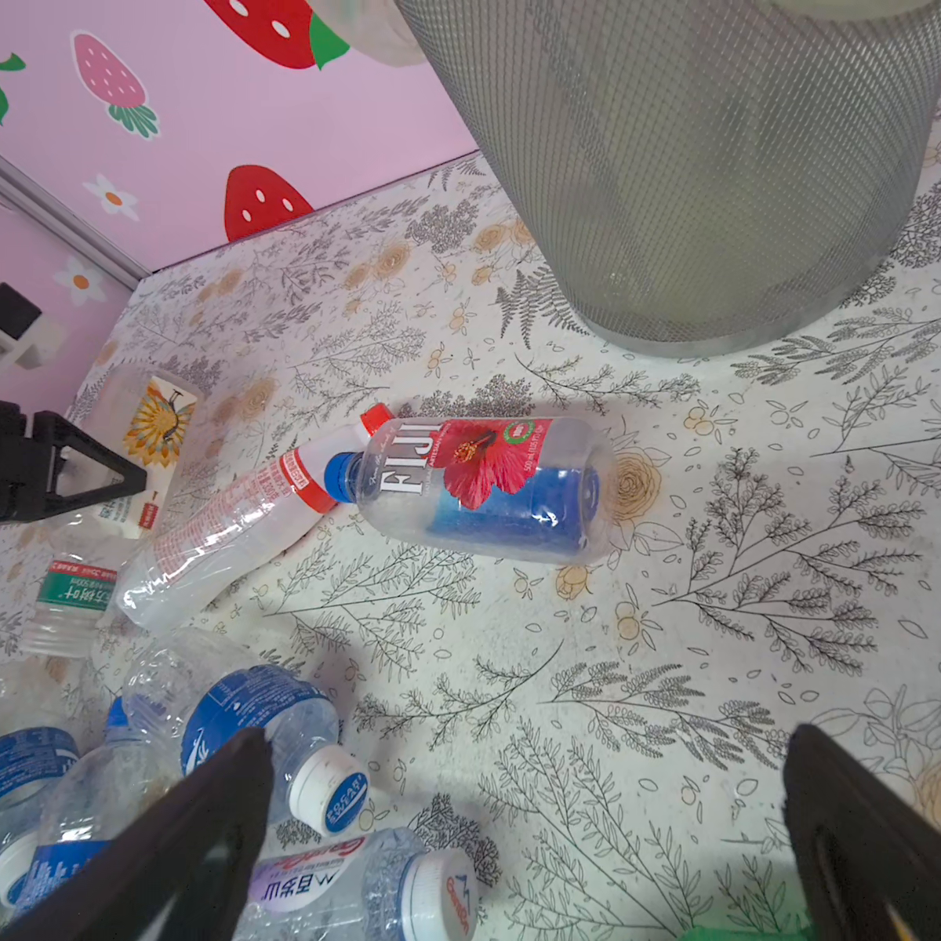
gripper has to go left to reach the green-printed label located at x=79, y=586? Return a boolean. true
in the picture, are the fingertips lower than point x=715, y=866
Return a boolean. false
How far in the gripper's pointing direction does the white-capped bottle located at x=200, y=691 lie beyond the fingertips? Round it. approximately 14 cm
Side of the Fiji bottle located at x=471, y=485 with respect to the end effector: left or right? left
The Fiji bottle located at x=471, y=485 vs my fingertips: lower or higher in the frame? higher
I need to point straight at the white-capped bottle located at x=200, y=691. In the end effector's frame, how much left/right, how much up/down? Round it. 18 cm left and 14 cm down
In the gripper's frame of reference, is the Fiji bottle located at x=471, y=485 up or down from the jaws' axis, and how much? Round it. 3 cm down
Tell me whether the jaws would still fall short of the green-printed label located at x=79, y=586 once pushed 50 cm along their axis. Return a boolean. false
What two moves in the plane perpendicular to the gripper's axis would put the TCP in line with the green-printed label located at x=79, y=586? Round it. 32 cm left and 15 cm down
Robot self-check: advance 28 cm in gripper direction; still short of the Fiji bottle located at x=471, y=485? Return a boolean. false
